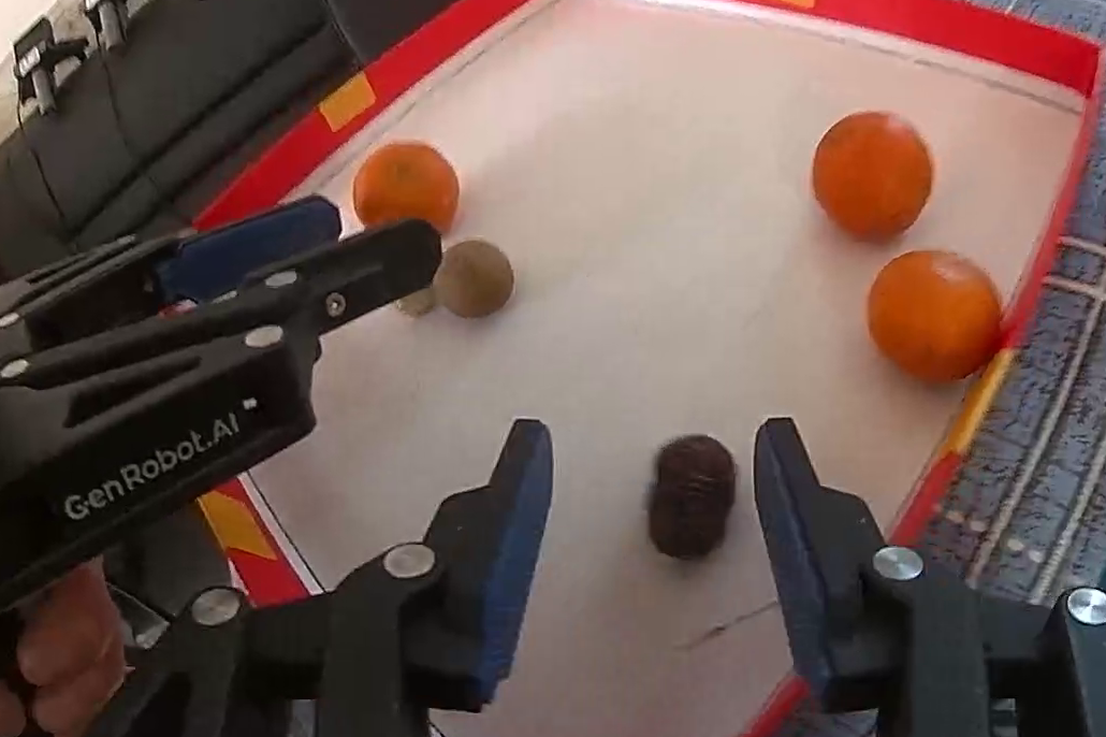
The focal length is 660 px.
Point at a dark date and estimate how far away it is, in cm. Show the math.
Position in the image: (692, 495)
Edge pixels: (649, 490), (733, 505)
Size in pixels = sqrt((733 - 649)^2 + (505 - 490)^2) = 85 px
True size: about 1.8 cm
Depth = focal length * true size / size in pixels = 660 * 1.8 / 85 = 14.0 cm
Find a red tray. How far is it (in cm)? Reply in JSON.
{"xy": [656, 282], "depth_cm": 18.3}
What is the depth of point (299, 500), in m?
0.164
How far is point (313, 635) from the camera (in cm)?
6.6
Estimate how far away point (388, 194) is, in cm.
19.4
